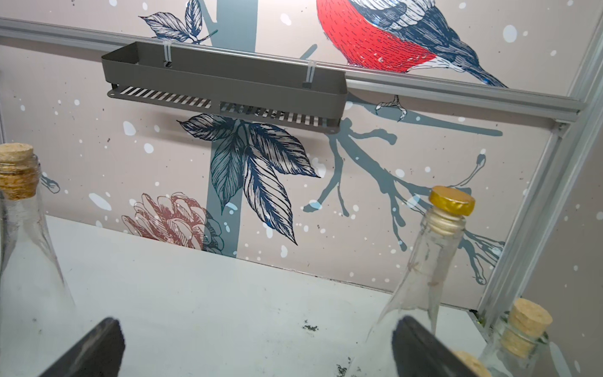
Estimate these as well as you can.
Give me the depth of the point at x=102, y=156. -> It's roughly 0.625 metres from the lens.
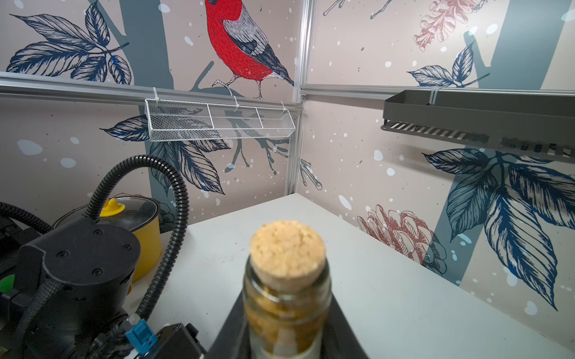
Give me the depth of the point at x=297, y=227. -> It's roughly 0.067 metres from the lens.
